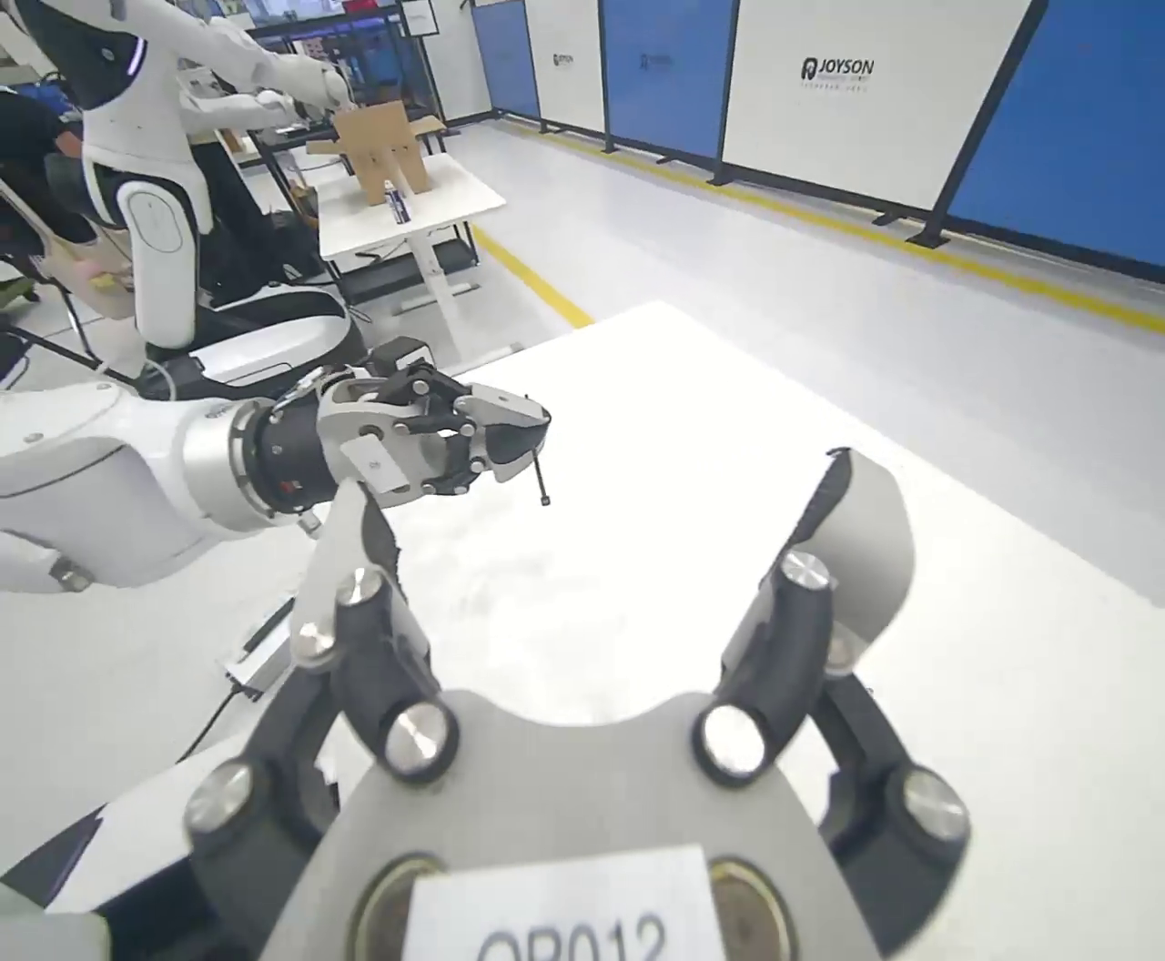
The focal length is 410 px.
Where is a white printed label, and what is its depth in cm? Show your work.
Location: (637, 905)
Opposite edges: (411, 903), (713, 903)
Size in the image = 713 − 411 = 302 px
Real size ≈ 3.2 cm
Depth = focal length × real size / size in the image = 410 × 3.2 / 302 = 4.3 cm
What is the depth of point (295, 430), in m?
0.211
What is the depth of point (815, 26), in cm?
172.4
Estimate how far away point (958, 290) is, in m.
1.536
